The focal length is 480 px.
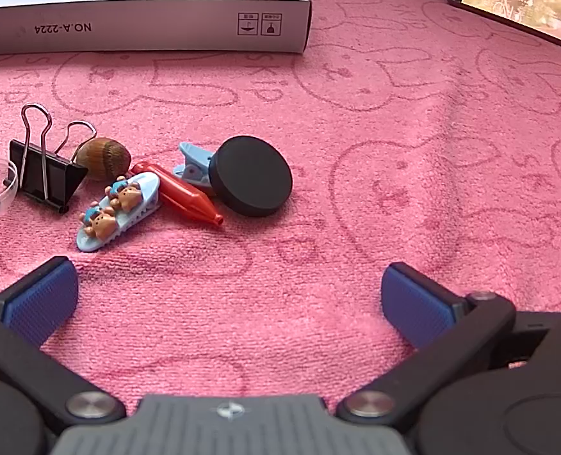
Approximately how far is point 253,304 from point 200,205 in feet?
0.139

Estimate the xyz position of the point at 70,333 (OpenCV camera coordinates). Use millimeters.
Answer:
(-66, 36, 141)

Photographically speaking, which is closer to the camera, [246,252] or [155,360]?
[155,360]

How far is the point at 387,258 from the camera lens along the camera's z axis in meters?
0.176

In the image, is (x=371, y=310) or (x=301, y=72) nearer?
(x=371, y=310)

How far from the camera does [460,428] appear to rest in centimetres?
5.5

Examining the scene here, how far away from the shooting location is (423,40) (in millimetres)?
319

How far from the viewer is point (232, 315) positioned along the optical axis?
0.504 feet

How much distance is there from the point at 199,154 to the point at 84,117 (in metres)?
0.078

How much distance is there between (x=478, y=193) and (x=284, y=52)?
15.0cm

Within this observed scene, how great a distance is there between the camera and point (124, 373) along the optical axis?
0.443ft

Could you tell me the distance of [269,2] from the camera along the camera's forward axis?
0.254 metres

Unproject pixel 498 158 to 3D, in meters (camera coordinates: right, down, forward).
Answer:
(0.113, -0.032, 0.227)

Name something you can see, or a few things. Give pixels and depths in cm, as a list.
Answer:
- bear hair clip [118,211]: 16.6 cm
- black disc [250,176]: 18.2 cm

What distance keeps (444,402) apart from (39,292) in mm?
92

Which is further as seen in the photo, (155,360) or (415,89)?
(415,89)

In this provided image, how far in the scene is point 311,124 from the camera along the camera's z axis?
232mm

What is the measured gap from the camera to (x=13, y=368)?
6.3 cm
